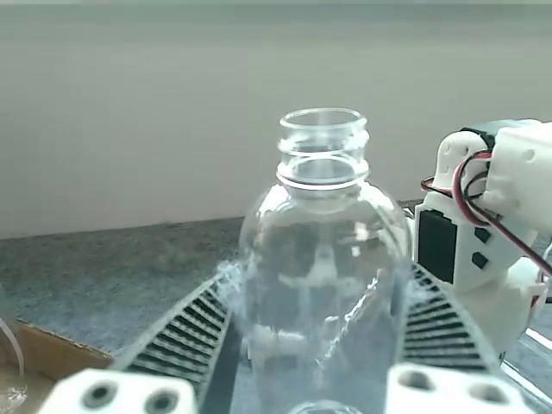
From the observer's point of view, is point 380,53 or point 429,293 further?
point 380,53

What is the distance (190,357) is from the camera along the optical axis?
9.1cm

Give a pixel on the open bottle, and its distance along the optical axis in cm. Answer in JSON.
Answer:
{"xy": [321, 259], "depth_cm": 10.4}

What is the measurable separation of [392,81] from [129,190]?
323 mm

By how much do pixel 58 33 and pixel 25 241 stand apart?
0.23m

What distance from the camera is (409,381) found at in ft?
0.25

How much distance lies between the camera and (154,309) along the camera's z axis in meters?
0.33

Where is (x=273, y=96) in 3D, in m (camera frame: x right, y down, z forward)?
(-0.002, -0.121, 0.427)

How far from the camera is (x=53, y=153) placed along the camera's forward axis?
40.7 centimetres

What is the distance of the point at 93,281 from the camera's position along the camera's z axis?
369 millimetres

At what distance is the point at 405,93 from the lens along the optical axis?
0.46 meters

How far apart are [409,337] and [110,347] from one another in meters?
0.27

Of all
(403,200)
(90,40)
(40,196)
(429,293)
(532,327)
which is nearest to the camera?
(429,293)

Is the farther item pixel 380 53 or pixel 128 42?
pixel 380 53

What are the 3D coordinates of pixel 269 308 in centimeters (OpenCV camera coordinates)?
(-0.2, 2.9, 11.0)

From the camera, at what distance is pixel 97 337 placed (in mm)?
305

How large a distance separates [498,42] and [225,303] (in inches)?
19.13

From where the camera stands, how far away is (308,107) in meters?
0.44
